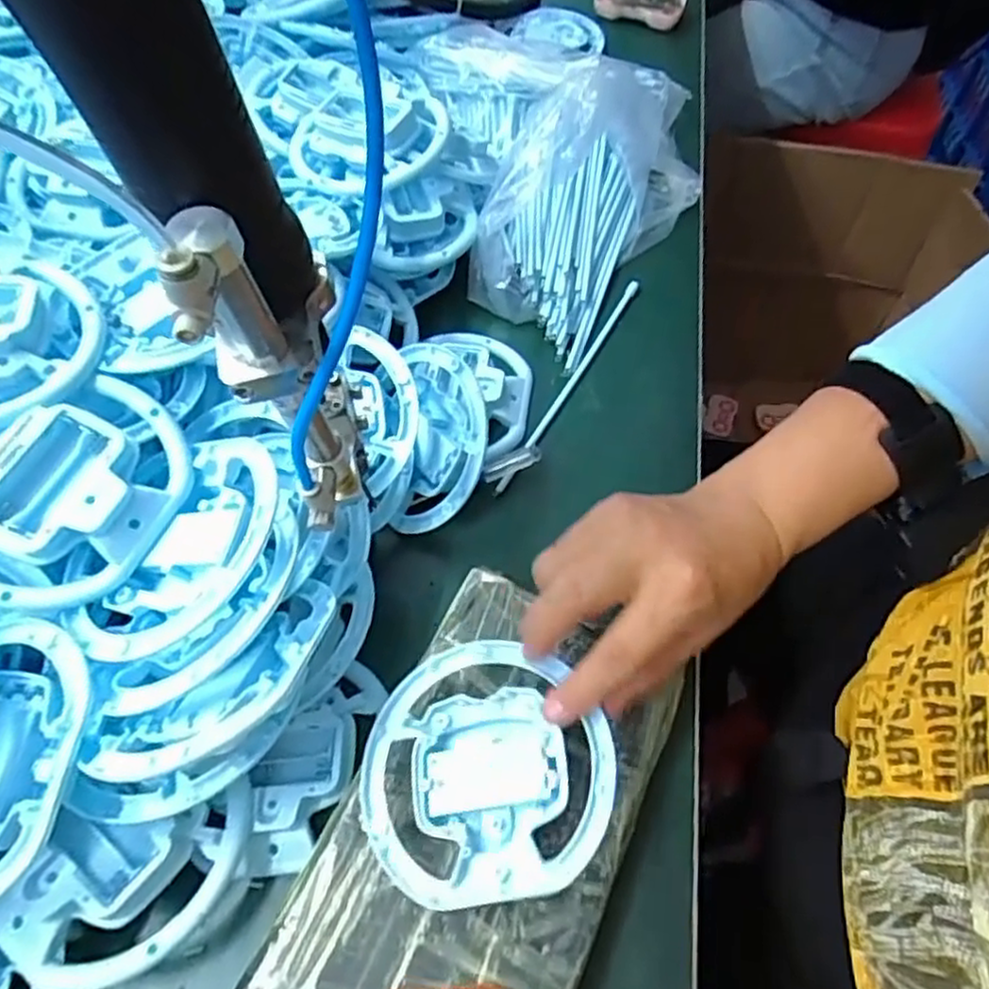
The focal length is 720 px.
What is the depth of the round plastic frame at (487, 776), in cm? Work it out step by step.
Opposite edges: (487, 639), (487, 905)
True size ~ 11.6 cm
Size in the image = 905 - 639 = 266 px
Distance = focal length * true size / size in the image = 720 * 11.6 / 266 = 31.4 cm
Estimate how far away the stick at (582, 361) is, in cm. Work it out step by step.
Opposite edges: (637, 281), (530, 447)
True size ~ 13.5 cm
Size in the image = sqrt((637 - 530)**2 + (447 - 281)**2) = 197 px
Distance = focal length * true size / size in the image = 720 * 13.5 / 197 = 49.3 cm
